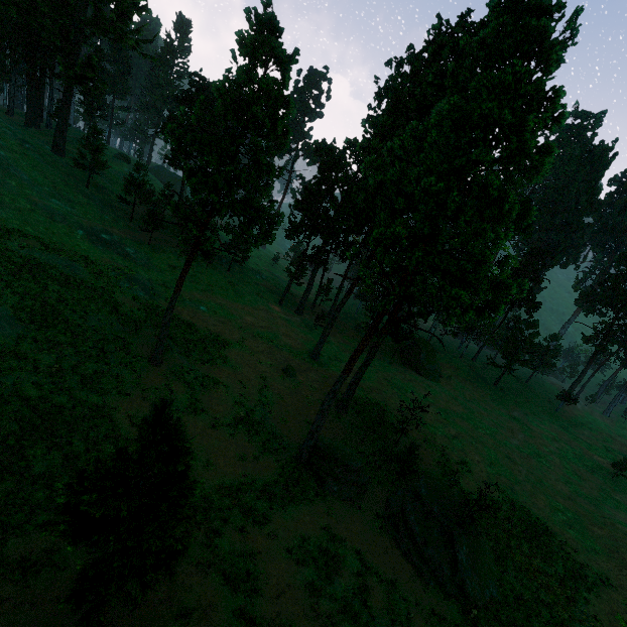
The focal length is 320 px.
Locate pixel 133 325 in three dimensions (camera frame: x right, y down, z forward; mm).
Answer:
(-15623, 1042, 27781)

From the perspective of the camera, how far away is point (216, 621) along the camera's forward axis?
12626 millimetres

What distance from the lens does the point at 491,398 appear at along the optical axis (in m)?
56.5

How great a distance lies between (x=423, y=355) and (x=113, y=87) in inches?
3381

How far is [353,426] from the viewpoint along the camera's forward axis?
3135cm

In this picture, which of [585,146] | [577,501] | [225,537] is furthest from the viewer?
[585,146]

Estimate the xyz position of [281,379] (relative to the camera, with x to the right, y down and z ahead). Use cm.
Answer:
(-333, 688, 3330)

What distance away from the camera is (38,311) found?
2222 centimetres

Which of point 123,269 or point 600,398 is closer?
point 123,269

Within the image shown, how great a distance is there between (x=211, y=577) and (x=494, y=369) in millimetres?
67298

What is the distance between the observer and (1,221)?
28.6 metres

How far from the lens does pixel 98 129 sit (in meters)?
46.3

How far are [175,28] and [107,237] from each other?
6499 cm

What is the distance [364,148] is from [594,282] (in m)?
75.9

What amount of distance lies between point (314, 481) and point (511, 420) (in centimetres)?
4216

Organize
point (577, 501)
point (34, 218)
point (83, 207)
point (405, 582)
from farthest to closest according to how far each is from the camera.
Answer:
1. point (83, 207)
2. point (577, 501)
3. point (34, 218)
4. point (405, 582)

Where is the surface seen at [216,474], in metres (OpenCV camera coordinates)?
(-6.02, 9.94, 19.72)

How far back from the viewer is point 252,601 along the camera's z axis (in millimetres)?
14047

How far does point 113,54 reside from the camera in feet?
229

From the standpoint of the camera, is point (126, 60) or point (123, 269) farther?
point (126, 60)

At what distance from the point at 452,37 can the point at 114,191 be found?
5286cm

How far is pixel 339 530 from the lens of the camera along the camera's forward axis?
19905 millimetres
